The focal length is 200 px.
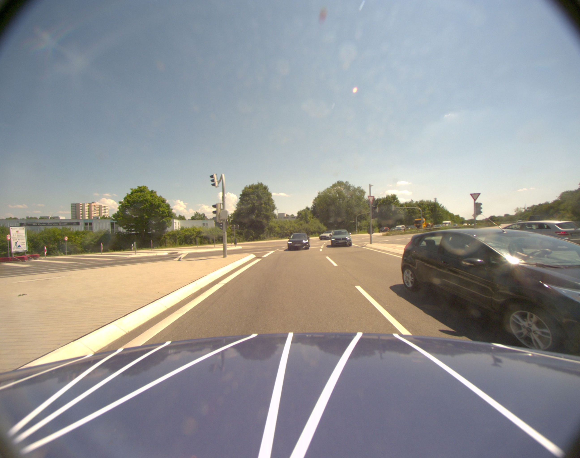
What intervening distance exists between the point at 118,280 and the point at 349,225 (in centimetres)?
5798

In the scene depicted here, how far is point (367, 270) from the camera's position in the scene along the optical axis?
769 cm

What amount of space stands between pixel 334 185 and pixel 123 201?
50459 mm

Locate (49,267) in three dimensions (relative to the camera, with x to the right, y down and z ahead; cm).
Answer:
(-1931, 289, 1625)

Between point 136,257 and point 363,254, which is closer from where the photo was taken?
point 363,254

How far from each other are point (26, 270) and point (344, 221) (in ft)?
190

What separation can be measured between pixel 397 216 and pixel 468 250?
228 feet

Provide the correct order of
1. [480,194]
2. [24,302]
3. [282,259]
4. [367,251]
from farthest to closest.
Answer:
[480,194], [367,251], [282,259], [24,302]

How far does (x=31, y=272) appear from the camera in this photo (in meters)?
13.9

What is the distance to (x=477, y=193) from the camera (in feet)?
62.3

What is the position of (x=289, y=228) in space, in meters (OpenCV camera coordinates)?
(-0.33, -0.77, 50.00)

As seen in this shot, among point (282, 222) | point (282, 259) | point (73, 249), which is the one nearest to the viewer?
point (282, 259)

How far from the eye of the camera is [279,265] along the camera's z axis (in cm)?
989

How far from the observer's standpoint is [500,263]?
11.1 ft

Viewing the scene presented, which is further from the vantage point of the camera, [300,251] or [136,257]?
[136,257]

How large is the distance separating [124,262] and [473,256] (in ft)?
69.7

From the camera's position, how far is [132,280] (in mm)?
7509

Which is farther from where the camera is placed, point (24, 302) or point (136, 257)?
point (136, 257)

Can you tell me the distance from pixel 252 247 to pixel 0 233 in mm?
39938

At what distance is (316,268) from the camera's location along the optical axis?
8676mm

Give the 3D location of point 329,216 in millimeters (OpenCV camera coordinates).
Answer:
(11296, -4493, 60292)

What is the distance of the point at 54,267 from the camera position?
624 inches

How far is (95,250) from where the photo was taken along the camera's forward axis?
34.5 m
